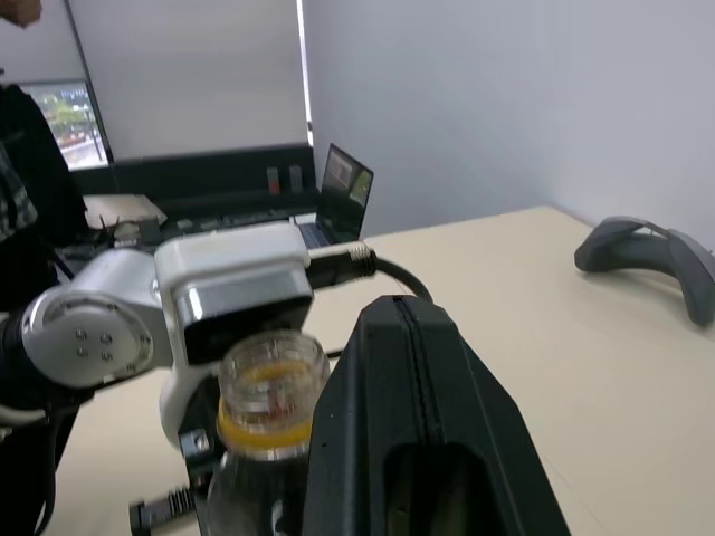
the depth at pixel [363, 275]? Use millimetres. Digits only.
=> 166
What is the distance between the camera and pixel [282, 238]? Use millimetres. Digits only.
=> 137
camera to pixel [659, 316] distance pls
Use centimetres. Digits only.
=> 51.1
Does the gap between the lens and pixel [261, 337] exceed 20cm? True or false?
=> false
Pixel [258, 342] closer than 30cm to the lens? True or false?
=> true
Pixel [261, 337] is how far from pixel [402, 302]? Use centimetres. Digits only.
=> 5.8
